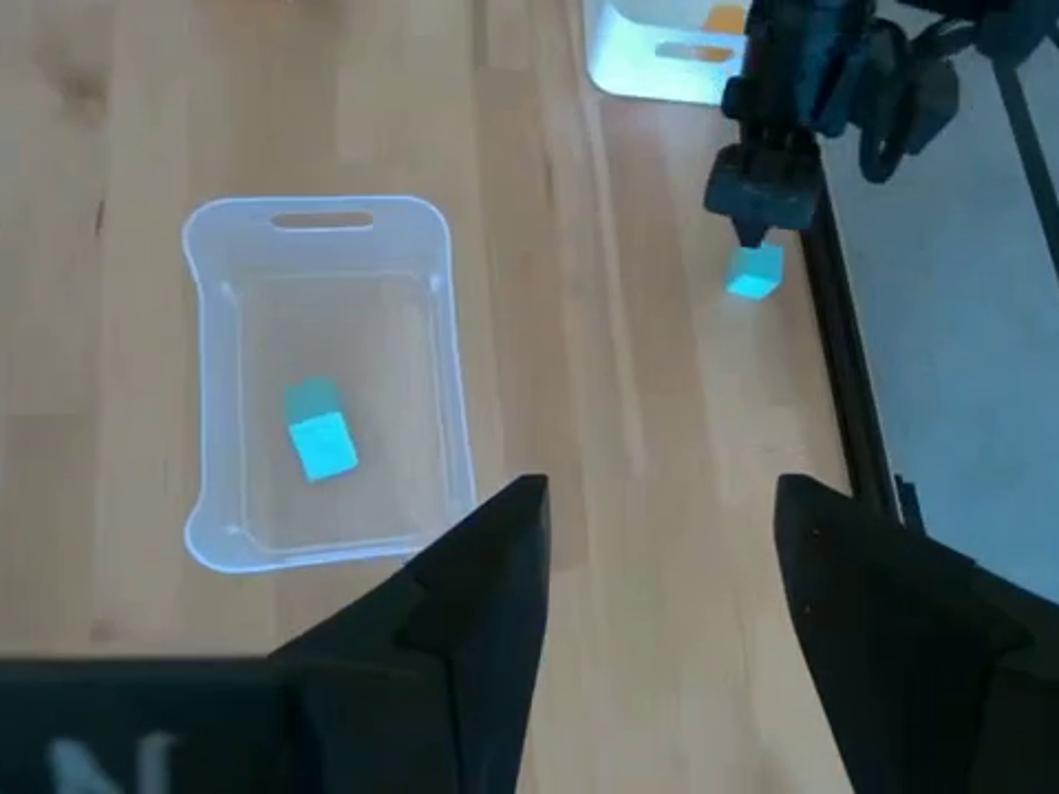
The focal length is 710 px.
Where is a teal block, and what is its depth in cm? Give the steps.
Position in the image: (323, 442)
Opposite edges: (303, 383), (333, 475)
Apparent size = √((333 - 303)² + (475 - 383)²) = 97 px
Real size ≈ 5.9 cm
Depth = focal length · real size / apparent size = 710 · 5.9 / 97 = 43.2 cm
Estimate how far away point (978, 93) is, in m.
1.791
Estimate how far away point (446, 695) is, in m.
0.062
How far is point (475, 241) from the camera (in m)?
0.490
